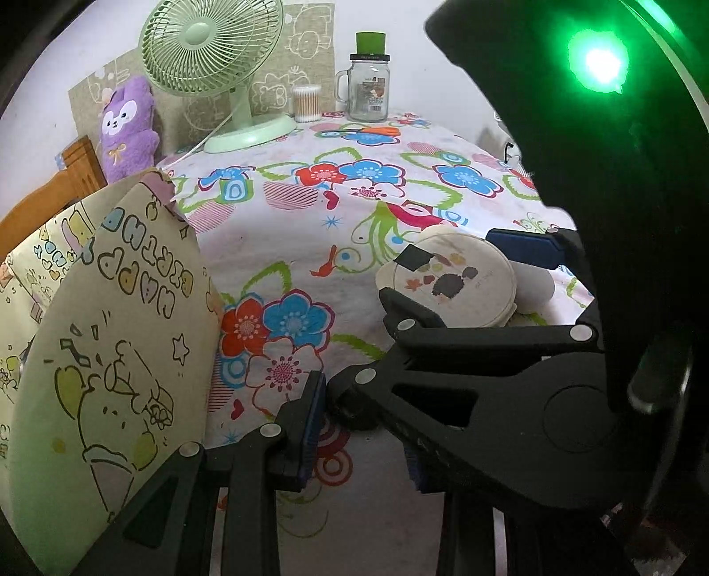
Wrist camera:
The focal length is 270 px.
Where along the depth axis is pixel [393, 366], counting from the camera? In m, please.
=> 0.090 metres
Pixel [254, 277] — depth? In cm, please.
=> 17.1 centimetres
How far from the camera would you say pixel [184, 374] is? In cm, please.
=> 9.4 centimetres
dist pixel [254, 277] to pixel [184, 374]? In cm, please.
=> 9.1 centimetres
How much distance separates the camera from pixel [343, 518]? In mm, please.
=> 90 millimetres
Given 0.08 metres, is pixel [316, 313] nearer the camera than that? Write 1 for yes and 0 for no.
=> 0
